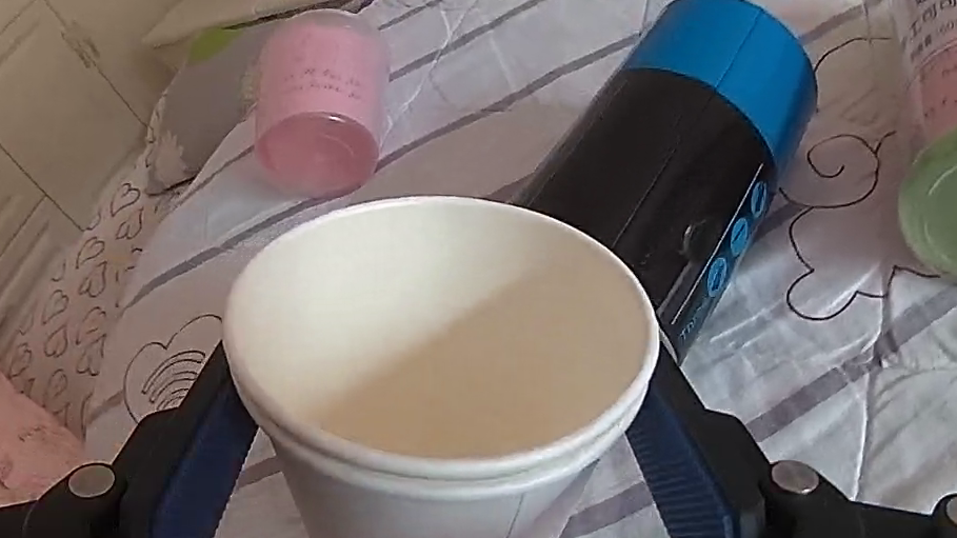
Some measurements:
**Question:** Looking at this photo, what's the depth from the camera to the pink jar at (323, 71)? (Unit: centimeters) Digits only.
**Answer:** 28.0

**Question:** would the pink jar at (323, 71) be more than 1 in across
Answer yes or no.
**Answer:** yes

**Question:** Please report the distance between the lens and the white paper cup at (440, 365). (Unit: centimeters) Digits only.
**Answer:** 10.5

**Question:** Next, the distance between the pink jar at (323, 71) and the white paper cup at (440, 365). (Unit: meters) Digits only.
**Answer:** 0.199

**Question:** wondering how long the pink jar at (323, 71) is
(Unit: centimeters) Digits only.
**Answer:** 8.9

